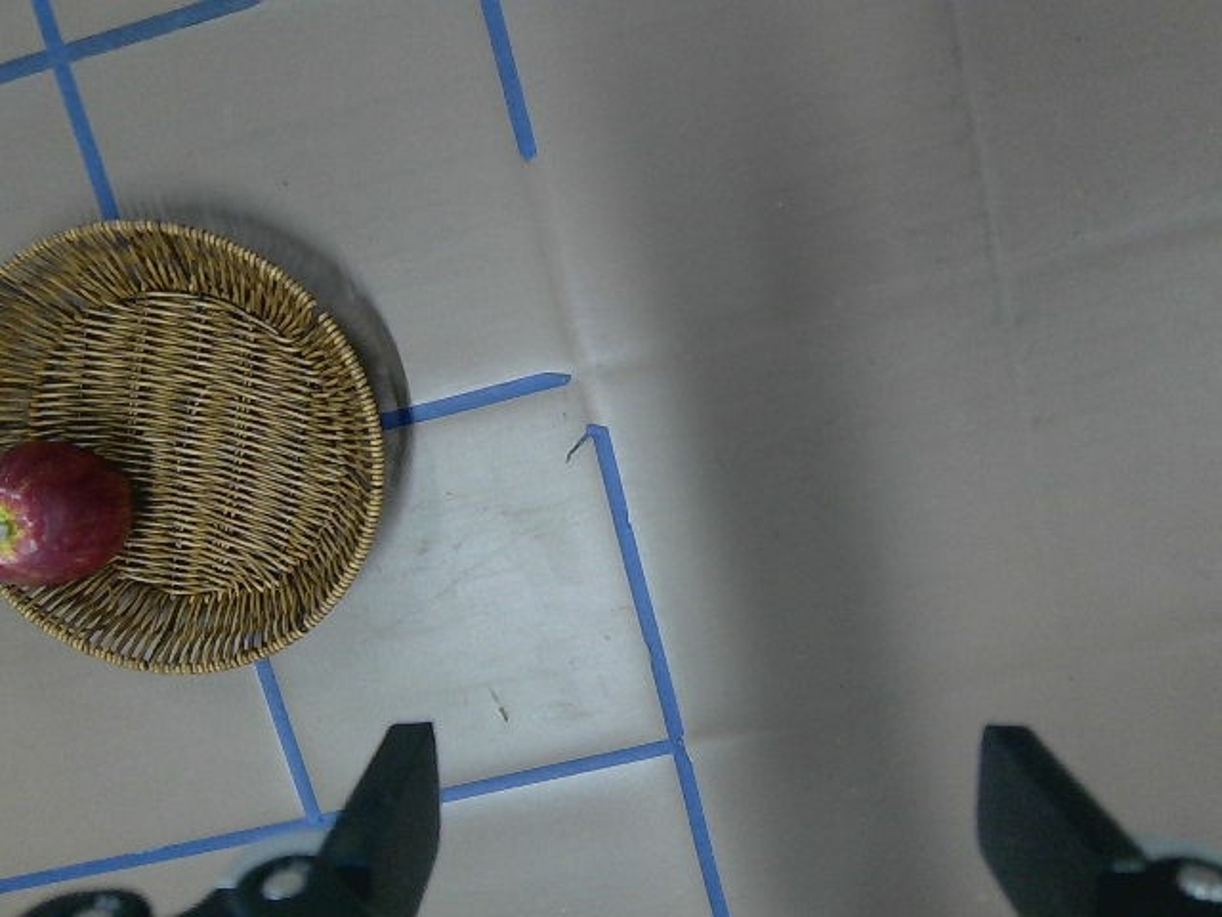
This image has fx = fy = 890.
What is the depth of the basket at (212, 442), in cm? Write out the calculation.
Real size ≈ 24.5 cm
Edge pixels: (192, 228), (192, 673)
Size in the image = 673 - 228 = 445 px
Distance from the camera = focal length · real size / size in the image = 890 · 24.5 / 445 = 49.0 cm
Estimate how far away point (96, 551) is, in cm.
47.4
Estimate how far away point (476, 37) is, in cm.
46.1
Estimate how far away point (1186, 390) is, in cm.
50.9
